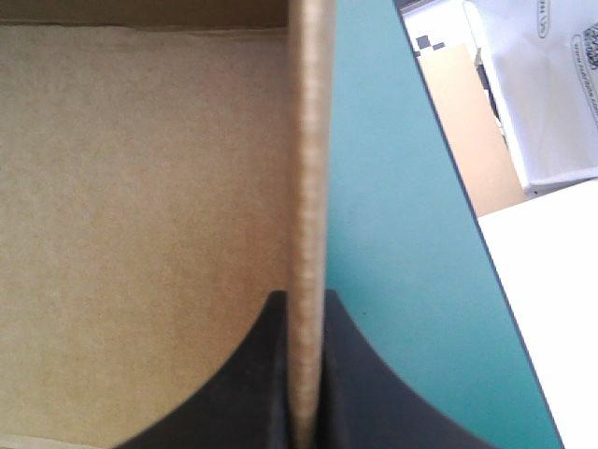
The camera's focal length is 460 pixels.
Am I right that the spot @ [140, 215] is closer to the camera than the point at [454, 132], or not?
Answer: Yep.
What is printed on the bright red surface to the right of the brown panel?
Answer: That surface is teal, not red, and looks plain.
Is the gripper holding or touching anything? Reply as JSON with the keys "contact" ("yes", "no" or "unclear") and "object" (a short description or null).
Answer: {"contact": "unclear", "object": "brown cardboard-like panel edge"}
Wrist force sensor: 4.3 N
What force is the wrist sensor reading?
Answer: The wrist force sensor reads 4.3 N.
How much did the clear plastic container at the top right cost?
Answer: I can't tell its price from a photo.
